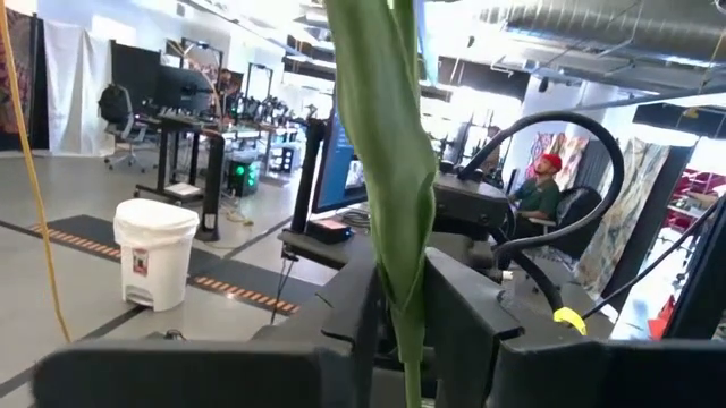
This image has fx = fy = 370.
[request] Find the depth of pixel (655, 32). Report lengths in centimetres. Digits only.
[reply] 344.4
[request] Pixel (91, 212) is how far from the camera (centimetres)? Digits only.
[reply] 333.8
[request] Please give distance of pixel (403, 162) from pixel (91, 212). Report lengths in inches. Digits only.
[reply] 162.2
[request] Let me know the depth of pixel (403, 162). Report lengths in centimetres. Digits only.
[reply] 8.6
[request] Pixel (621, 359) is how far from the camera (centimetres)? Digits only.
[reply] 3.4
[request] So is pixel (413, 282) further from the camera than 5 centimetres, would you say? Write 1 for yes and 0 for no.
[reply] 1
